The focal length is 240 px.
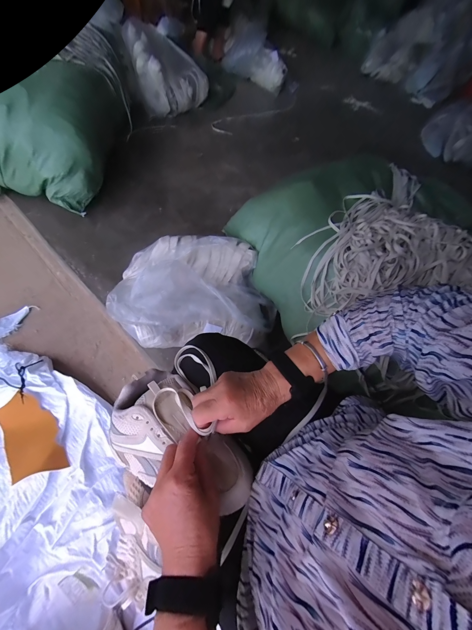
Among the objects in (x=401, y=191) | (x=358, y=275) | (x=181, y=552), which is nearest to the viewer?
(x=181, y=552)

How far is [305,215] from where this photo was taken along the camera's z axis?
0.677m

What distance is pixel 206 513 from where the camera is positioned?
0.828 feet

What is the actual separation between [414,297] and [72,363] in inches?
35.16

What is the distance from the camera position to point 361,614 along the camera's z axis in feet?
0.509

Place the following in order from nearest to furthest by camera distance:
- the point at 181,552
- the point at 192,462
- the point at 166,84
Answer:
1. the point at 181,552
2. the point at 192,462
3. the point at 166,84

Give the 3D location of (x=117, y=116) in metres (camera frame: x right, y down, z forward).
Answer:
(-0.569, -0.955, 1.165)

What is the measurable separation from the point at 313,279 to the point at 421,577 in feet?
1.822

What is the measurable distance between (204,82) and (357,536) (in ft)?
6.511

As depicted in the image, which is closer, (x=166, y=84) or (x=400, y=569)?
(x=400, y=569)

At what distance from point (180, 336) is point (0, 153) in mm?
907

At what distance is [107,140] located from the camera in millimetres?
1057

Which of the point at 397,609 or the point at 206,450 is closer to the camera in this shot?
the point at 397,609

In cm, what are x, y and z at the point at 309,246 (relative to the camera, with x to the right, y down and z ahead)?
(21.4, -19.9, 70.2)

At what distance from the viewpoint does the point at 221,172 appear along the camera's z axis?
1318mm

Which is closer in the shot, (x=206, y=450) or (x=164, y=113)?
(x=206, y=450)

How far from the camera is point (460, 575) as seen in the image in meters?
0.141

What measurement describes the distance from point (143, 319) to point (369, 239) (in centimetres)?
59.6

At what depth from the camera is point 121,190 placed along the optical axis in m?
1.134

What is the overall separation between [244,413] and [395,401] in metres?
0.441

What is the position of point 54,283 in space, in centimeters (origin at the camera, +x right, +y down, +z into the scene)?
(-67.1, -11.5, 89.3)

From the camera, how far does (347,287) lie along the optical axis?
576 millimetres

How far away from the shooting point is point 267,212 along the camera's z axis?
77.1 centimetres
